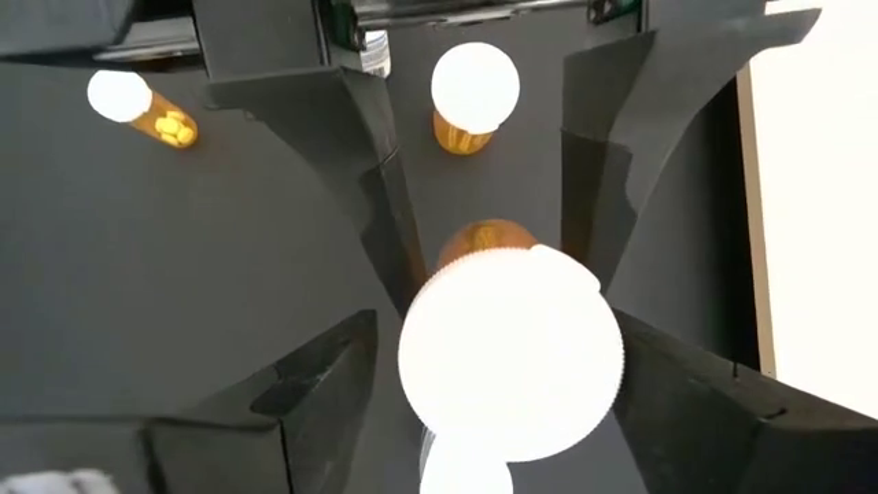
> gripper aperture needed for the white cap?
4.6 centimetres.
> Tell me the distance from the camera to the white cap.
9.0 centimetres.
